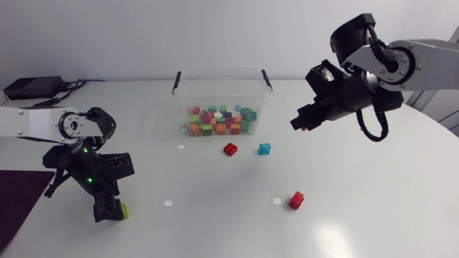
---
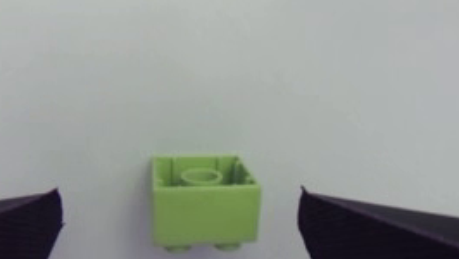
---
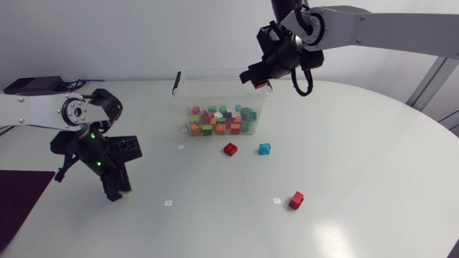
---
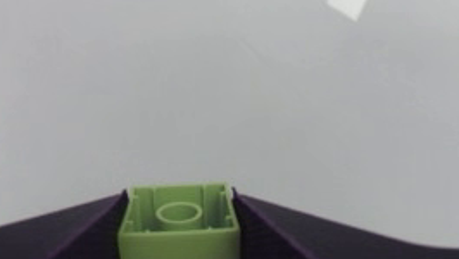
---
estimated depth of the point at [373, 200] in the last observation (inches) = 6.7
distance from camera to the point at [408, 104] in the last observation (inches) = 6.4
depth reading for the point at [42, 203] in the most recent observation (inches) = 6.4
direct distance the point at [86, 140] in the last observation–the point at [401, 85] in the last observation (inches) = 5.5
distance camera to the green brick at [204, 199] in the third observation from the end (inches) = 4.3
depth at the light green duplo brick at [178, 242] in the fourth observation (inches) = 3.7
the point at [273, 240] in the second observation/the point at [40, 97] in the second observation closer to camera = point at [40, 97] in the second observation
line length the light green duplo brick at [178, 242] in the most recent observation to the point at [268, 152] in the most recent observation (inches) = 3.0
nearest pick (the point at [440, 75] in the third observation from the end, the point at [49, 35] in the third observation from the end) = point at [49, 35] in the third observation from the end
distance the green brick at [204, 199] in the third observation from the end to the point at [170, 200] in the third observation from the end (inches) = 0.4
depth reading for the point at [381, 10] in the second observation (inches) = 5.6
